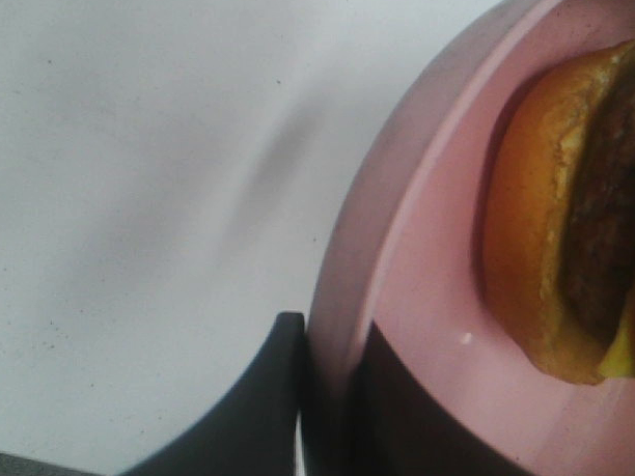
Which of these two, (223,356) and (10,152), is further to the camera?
(223,356)

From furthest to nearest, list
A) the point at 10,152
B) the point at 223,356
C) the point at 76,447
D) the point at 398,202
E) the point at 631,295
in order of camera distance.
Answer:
1. the point at 223,356
2. the point at 76,447
3. the point at 10,152
4. the point at 631,295
5. the point at 398,202

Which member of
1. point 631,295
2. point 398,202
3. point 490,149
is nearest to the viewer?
point 398,202

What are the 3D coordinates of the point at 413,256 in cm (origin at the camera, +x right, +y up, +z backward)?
(2.5, -0.5, -13.3)

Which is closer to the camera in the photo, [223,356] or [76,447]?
[76,447]

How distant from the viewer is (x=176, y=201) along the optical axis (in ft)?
0.741

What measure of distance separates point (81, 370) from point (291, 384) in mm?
156

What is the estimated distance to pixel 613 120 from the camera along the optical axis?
0.123 meters

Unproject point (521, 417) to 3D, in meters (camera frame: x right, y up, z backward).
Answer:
(0.063, -0.055, -0.163)

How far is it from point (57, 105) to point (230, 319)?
0.118m

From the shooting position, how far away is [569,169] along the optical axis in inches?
4.92

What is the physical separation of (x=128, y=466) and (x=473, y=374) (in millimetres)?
158

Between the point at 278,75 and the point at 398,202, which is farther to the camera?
the point at 278,75

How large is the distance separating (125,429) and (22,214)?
99 millimetres

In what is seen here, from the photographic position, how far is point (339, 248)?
9.9 cm

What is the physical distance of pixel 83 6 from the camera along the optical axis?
194 millimetres

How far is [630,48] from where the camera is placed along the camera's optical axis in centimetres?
12.7

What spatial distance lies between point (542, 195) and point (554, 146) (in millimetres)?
12

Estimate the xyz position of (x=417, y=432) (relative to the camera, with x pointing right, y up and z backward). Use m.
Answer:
(0.014, -0.027, -0.074)

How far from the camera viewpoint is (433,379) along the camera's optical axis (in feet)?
0.477

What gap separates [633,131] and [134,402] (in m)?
0.207

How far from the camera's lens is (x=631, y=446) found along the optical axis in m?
0.176

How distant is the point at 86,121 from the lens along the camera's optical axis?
0.656ft
